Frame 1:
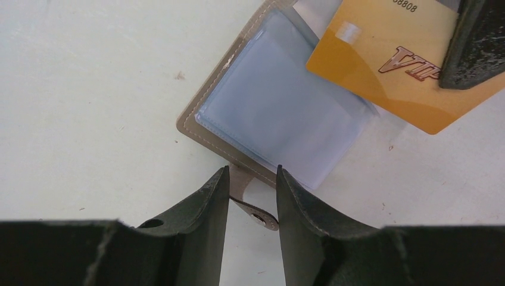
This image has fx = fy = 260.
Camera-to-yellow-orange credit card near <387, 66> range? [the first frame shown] about 4.9 in
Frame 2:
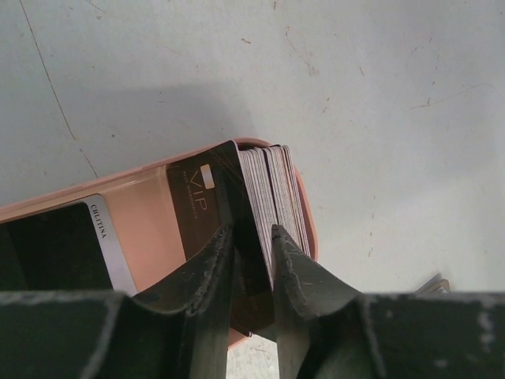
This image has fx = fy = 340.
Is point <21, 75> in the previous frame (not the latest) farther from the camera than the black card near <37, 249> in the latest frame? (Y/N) N
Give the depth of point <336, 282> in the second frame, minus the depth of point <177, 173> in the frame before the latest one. -2.8 in
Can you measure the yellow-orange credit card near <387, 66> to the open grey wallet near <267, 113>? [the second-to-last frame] about 2.5 in
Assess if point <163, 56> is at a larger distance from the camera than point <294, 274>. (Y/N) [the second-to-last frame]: Y
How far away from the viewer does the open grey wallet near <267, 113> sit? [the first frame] about 5.6 in
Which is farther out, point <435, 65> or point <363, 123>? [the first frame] point <363, 123>
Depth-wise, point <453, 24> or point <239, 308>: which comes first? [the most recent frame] point <239, 308>
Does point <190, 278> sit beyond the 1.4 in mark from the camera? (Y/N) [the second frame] Y
